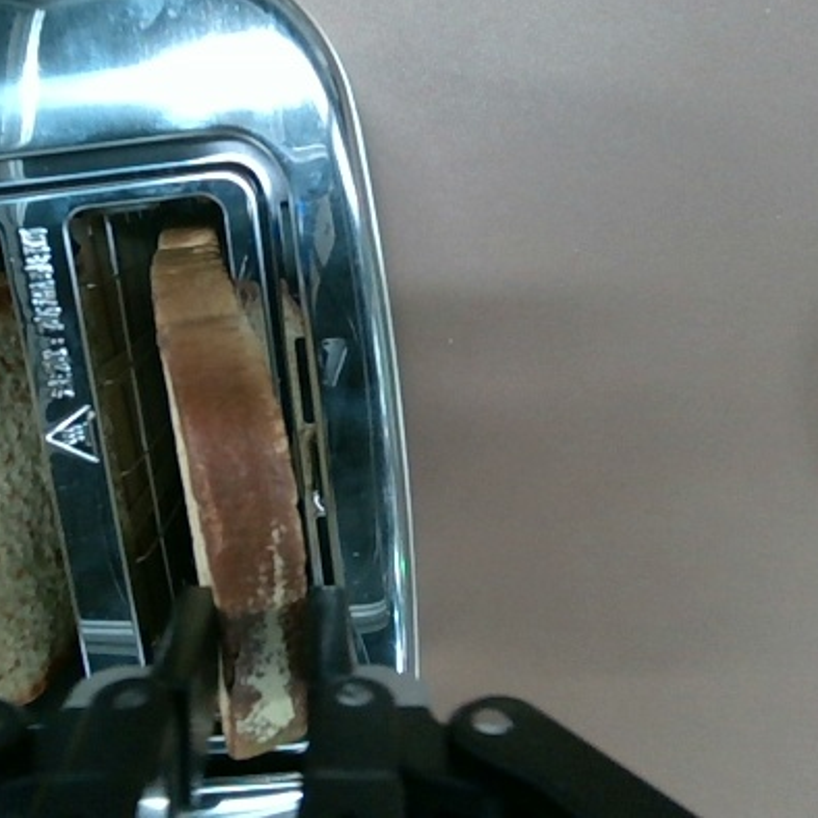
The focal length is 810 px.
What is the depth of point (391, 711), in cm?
11.5
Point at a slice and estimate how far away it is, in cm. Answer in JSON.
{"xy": [231, 443], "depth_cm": 14.2}
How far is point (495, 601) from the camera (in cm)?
39.8
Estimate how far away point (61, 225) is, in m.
0.182
